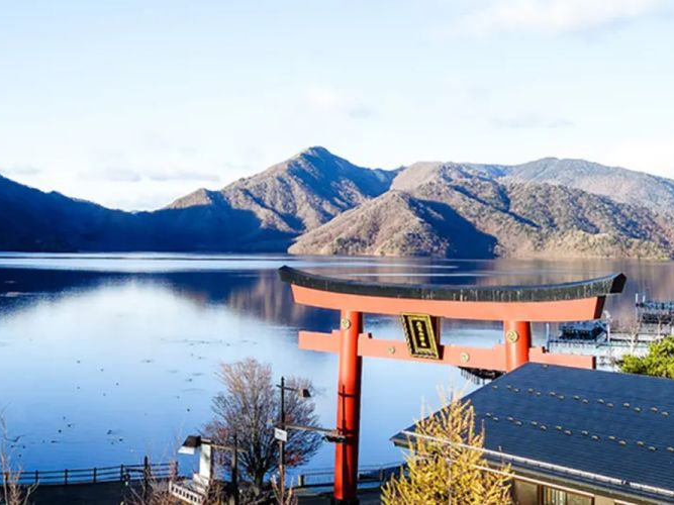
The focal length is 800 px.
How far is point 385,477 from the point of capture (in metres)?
29.6

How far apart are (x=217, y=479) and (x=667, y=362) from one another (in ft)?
57.4

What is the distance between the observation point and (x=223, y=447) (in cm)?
2277

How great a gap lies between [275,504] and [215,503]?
2.36 metres

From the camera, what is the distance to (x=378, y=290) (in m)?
23.2

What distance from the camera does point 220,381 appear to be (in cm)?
5588

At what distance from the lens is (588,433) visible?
15556mm

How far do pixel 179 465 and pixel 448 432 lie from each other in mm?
23320

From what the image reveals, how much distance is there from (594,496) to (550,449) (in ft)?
3.54

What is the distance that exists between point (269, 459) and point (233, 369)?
19.0m

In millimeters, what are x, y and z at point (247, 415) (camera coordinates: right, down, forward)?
(-3791, 6875, 33348)

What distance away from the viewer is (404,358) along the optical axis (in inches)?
914

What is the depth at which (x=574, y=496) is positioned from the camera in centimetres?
1489

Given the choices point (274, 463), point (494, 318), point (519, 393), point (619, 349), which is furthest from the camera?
point (619, 349)

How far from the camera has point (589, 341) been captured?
68.1 meters

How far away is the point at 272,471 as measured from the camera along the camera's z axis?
3289 cm

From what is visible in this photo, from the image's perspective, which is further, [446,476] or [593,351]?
[593,351]

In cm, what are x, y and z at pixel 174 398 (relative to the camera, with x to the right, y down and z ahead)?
(-1061, 953, 5135)

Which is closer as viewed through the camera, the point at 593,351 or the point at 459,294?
the point at 459,294

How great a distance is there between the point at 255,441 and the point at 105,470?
342 inches

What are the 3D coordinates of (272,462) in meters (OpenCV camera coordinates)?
(-2.51, 8.11, 30.68)

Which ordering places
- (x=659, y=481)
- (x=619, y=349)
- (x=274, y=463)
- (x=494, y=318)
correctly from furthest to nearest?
(x=619, y=349), (x=274, y=463), (x=494, y=318), (x=659, y=481)

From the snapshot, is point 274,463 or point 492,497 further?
point 274,463
